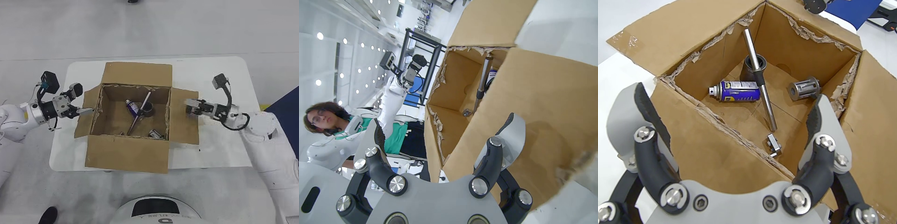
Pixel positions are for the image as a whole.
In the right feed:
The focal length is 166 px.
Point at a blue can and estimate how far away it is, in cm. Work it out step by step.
Location: (735, 90)
Endpoints: (708, 91), (759, 91)
Size in the image = 759 - 708 = 51 px
Physical size: about 11.2 cm
Depth = focal length * physical size / size in the image = 166 * 11.2 / 51 = 36.5 cm
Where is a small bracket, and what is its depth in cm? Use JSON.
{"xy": [773, 145], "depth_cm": 32.4}
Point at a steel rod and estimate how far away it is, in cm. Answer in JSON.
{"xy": [759, 78], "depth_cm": 35.2}
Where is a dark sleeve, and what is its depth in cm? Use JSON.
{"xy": [749, 69], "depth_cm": 36.2}
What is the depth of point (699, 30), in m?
0.267
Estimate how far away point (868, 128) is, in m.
0.222
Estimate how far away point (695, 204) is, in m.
0.058
